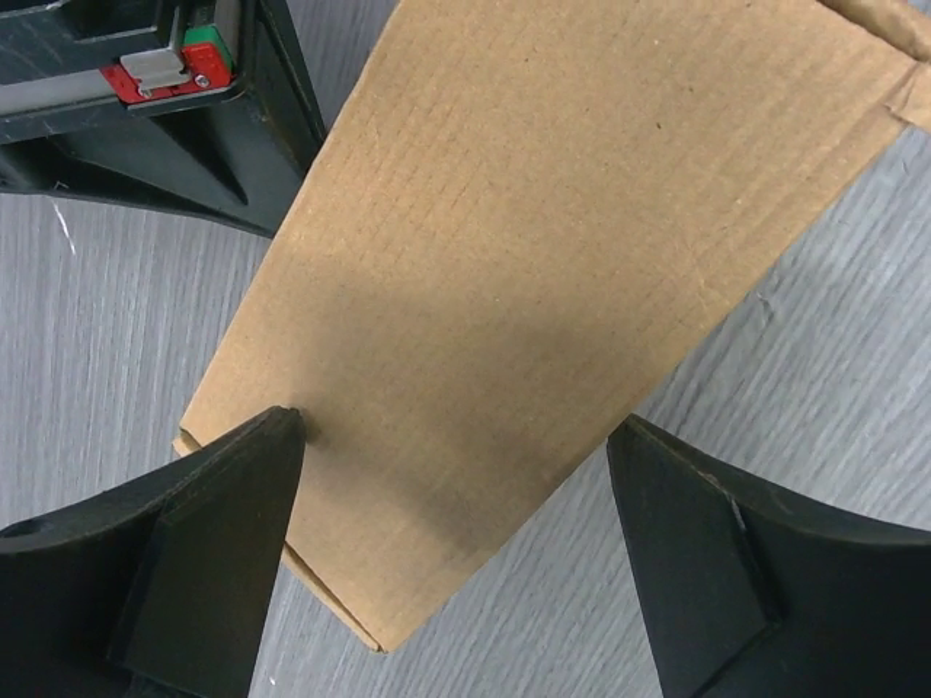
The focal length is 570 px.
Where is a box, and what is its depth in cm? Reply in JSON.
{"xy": [550, 188], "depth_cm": 11.0}
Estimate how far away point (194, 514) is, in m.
0.088
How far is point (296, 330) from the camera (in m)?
0.142
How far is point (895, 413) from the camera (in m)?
0.143
